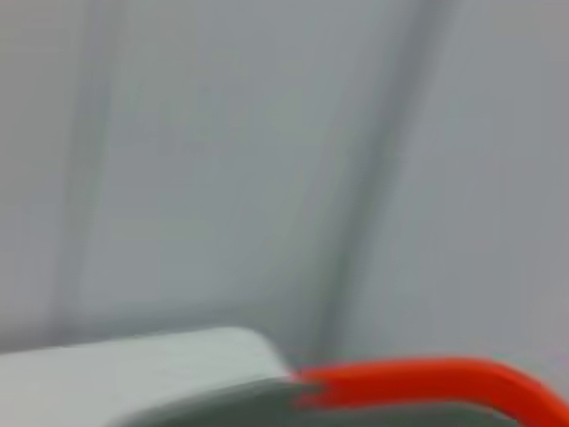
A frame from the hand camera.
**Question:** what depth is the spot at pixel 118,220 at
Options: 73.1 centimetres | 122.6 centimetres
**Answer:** 73.1 centimetres

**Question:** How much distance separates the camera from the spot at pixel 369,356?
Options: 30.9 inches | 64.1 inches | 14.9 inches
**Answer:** 30.9 inches

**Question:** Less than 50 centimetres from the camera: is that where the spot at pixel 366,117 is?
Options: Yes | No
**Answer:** No

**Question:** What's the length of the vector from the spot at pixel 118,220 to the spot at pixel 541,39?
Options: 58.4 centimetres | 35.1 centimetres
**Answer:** 35.1 centimetres

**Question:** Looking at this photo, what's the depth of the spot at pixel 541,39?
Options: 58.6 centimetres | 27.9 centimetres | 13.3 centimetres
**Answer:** 58.6 centimetres

